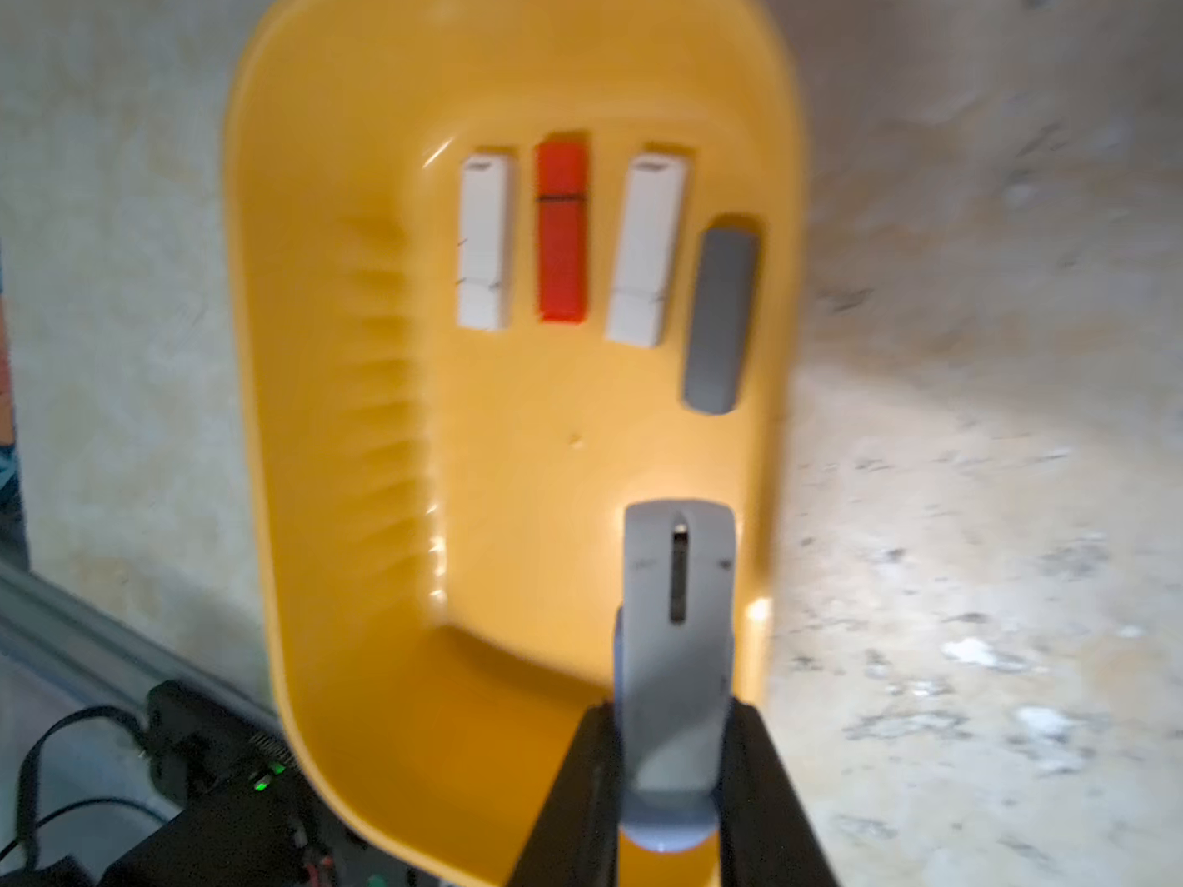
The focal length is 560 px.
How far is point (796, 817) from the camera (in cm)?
6.9
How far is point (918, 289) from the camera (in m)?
0.163
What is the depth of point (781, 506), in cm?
18.6
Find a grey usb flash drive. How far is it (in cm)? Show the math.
Position in the image: (676, 614)
Edge pixels: (664, 851), (681, 500)
Size in pixels = √((681 - 664)² + (851 - 500)²) = 351 px
Actual size ≈ 5.1 cm
Distance from the camera = focal length × actual size / size in pixels = 560 × 5.1 / 351 = 8.1 cm
